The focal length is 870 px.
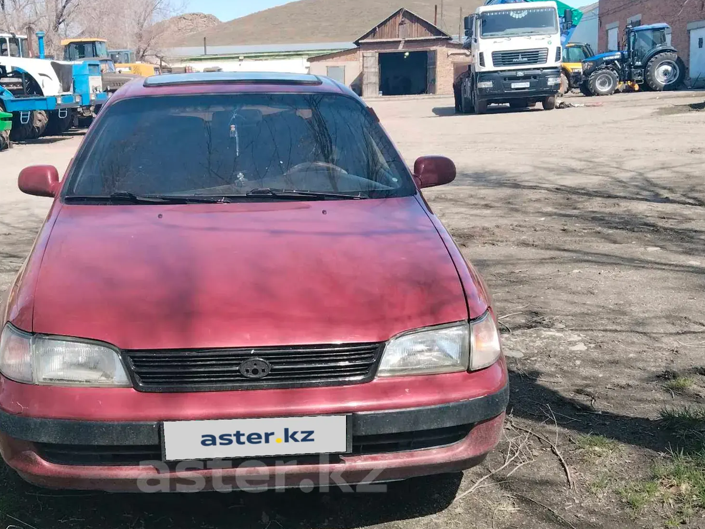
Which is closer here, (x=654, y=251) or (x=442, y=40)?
(x=654, y=251)

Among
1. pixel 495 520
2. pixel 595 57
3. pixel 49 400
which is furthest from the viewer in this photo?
pixel 595 57

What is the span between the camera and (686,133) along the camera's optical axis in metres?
15.2

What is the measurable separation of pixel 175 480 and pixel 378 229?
1136 millimetres

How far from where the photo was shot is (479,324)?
2.63 m

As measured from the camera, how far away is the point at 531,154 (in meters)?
13.5

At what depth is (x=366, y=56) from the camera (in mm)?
55466

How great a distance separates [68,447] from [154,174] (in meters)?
1.40

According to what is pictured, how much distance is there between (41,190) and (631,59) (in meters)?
30.8

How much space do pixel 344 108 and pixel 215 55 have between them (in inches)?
2539

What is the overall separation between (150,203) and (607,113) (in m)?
20.0

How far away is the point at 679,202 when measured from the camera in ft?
27.8

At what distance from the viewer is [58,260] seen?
2.73 meters

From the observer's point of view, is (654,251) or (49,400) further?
(654,251)

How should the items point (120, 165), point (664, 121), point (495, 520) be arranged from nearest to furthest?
point (495, 520), point (120, 165), point (664, 121)

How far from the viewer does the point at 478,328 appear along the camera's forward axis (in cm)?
262

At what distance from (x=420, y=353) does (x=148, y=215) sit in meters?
1.21

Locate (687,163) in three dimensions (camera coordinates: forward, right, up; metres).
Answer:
(11.33, 4.15, 1.26)

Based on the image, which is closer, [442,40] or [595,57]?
[595,57]

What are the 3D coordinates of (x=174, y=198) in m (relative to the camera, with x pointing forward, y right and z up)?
(3.32, -0.69, 0.26)

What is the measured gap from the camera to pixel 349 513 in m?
2.84

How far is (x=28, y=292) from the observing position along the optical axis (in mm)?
2582

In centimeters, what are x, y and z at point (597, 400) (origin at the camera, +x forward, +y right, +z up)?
(373, 101, -56)
